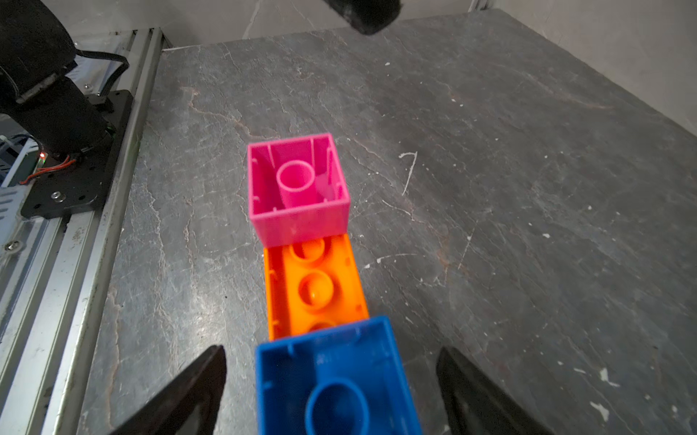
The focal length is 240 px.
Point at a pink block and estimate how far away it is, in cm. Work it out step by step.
Pixel: (298, 191)
Endpoints: (290, 139), (304, 241)
Apparent size = √((304 − 290)² + (241 − 139)²) = 103 px
Actual size ≈ 3.6 cm
Depth = focal length × actual size ÷ apparent size = 240 × 3.6 ÷ 103 = 8.4 cm
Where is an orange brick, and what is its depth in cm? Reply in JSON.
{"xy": [316, 298], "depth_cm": 8.7}
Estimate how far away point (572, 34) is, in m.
0.440
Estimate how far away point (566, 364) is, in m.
0.186
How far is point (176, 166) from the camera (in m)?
0.288
